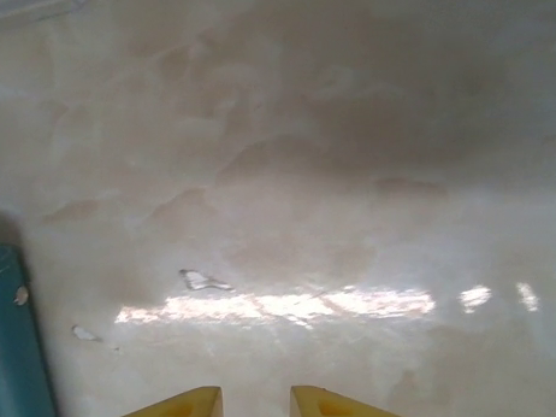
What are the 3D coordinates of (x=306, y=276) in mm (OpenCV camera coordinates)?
(9, 21, 148)

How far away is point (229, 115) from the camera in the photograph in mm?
137

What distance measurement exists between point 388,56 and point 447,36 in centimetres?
1.5

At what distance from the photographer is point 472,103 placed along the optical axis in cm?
12.6

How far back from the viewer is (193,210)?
0.147 m

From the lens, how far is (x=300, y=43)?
128 millimetres

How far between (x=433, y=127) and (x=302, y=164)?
37 millimetres

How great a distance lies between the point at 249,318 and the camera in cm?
15.5

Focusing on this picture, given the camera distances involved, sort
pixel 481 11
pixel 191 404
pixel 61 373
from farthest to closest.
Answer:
pixel 61 373, pixel 481 11, pixel 191 404

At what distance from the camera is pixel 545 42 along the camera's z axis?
0.394ft

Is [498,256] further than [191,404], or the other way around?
[498,256]

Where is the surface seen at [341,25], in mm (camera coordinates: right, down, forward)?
(16, -47, 126)

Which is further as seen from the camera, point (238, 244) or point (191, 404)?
point (238, 244)

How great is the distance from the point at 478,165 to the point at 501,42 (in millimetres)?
31

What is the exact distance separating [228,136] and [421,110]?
0.177ft

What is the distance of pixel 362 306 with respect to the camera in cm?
14.8

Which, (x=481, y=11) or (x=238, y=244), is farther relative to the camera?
(x=238, y=244)

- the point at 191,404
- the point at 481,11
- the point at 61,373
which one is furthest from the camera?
the point at 61,373

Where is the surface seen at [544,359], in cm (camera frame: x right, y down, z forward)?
(8.0, 4.6, 14.4)

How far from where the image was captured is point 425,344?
5.83 inches

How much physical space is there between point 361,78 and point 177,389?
0.404 feet

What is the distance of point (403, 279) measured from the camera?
0.143 m

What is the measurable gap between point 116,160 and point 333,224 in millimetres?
70
